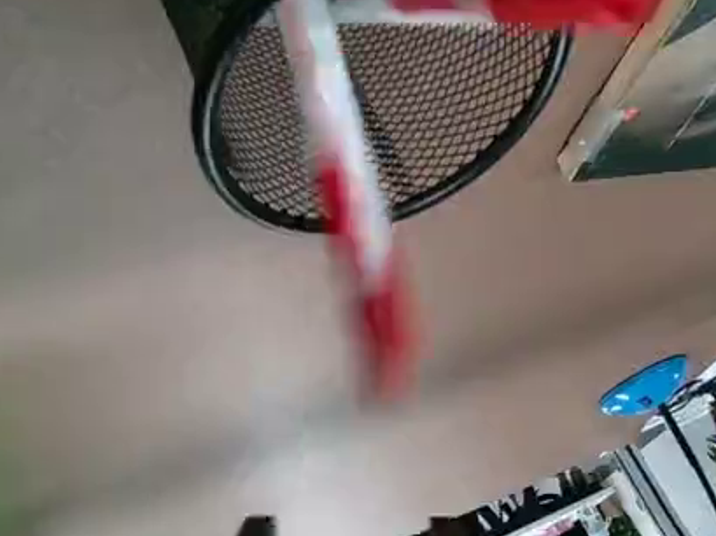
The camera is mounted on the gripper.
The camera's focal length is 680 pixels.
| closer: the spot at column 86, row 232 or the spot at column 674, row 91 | spot at column 86, row 232 |
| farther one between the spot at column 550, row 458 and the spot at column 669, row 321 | spot at column 550, row 458 |
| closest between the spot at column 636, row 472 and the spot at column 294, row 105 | spot at column 294, row 105 |
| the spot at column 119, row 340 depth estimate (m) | 0.364 |
